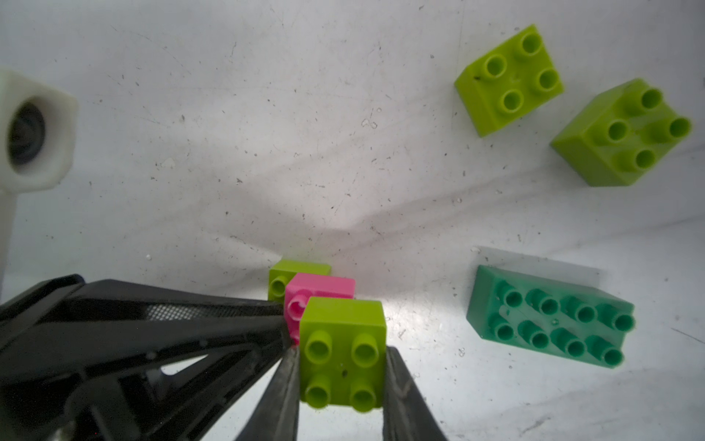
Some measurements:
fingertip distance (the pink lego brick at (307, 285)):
1.4 inches
